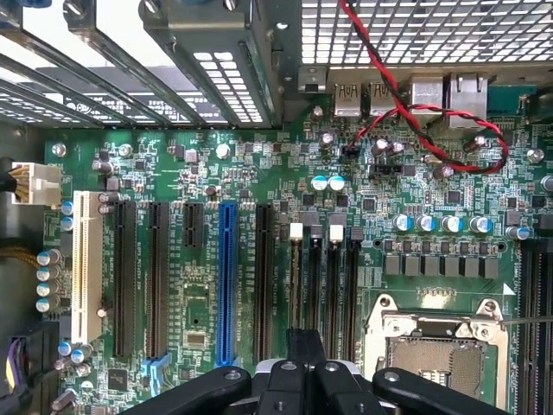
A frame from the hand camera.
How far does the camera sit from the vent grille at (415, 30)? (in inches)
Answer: 4.8 inches
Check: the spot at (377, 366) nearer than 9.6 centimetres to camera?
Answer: no
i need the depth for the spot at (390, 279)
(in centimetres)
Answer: 19.0 centimetres
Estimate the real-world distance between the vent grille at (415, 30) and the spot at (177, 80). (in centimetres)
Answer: 9.0 centimetres
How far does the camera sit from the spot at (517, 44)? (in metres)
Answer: 0.132 metres
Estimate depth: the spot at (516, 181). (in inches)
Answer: 7.2 inches
